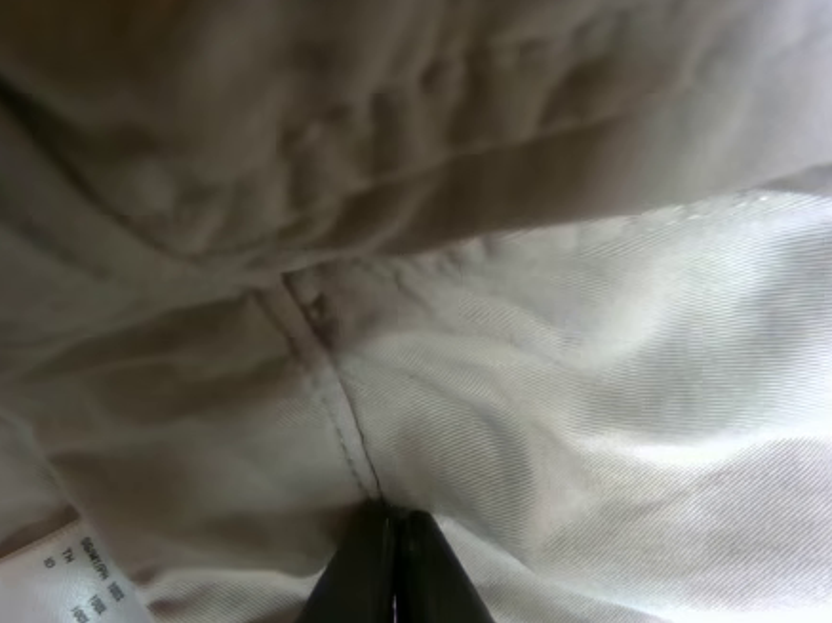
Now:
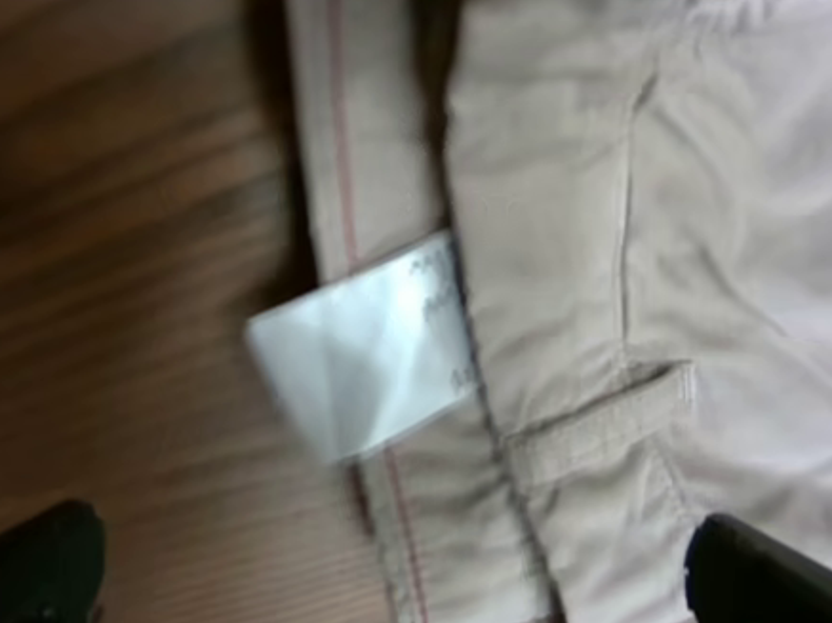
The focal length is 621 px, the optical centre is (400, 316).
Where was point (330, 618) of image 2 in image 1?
out of view
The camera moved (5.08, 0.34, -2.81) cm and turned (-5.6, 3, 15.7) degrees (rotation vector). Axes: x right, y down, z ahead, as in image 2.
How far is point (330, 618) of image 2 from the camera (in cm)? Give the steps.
In image 1: out of view, so can't triangulate
Depth ≈ 18.8 cm
